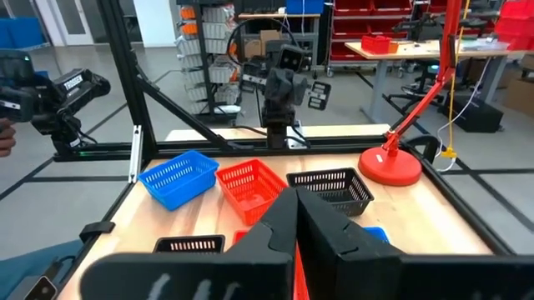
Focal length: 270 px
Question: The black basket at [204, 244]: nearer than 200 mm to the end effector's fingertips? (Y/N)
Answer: N

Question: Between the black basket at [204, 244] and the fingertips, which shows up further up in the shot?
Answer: the fingertips

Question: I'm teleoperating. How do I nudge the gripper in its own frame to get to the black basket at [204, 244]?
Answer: left: 117 mm / down: 245 mm / forward: 266 mm

